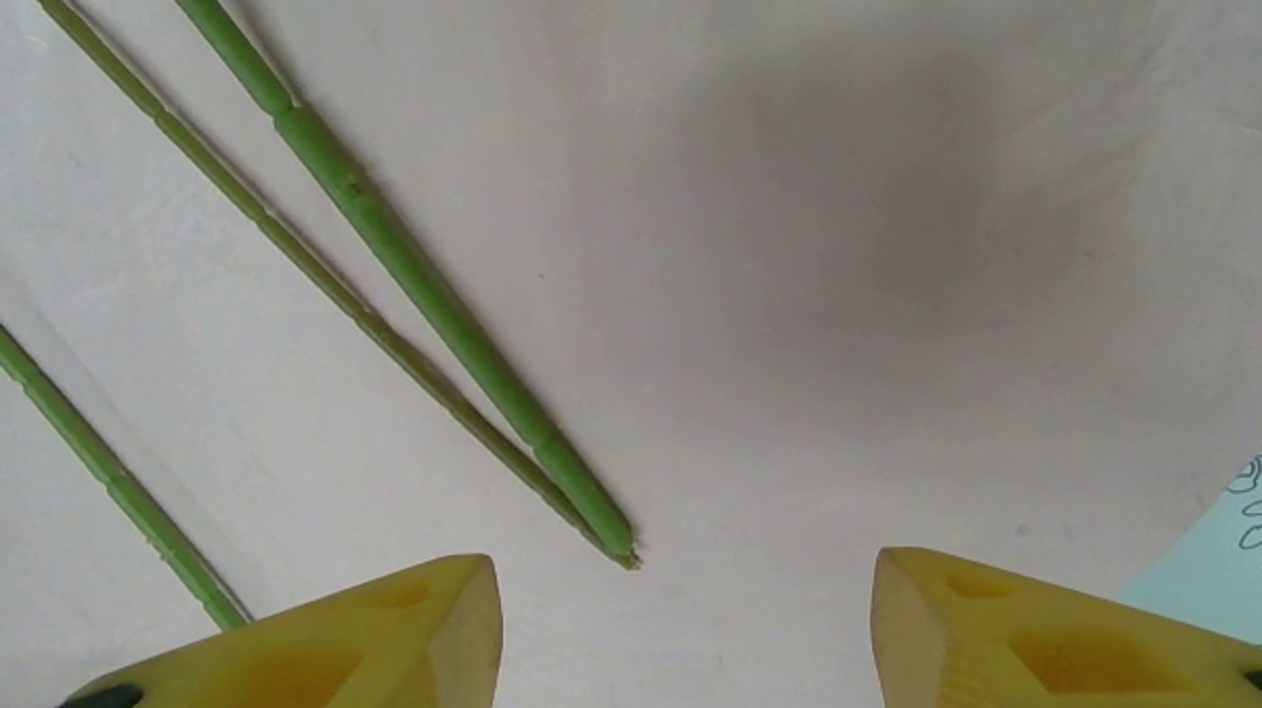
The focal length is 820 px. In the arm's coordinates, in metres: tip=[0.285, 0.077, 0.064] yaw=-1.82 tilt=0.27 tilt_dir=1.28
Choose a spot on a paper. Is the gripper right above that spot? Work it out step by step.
Paper: pixel (1254, 572)
Going straight down, the gripper lands at: (766, 357)
Gap right in the picture ≈ 0.084 m
Gap up in the picture ≈ -0.032 m
Picture right, in the arm's axes = (cos(yaw), sin(yaw)) = (cos(-1.82), sin(-1.82)) = (-0.247, -0.969)
Picture up, in the arm's axes = (-sin(yaw), cos(yaw)) = (0.969, -0.247)
Move = gap right · picture right + gap up · picture up = 0.084 · (-0.247, -0.969) + (-0.032) · (0.969, -0.247) = (-0.052, -0.073) m
Goal = tip + move = (0.285, 0.077) + (-0.052, -0.073) = (0.233, 0.004) m
Length of the move = √((-0.052)² + (-0.073)²) = 0.090 m
Lined up (within 0.02 m)? 0.090 ≥ 0.02, so no
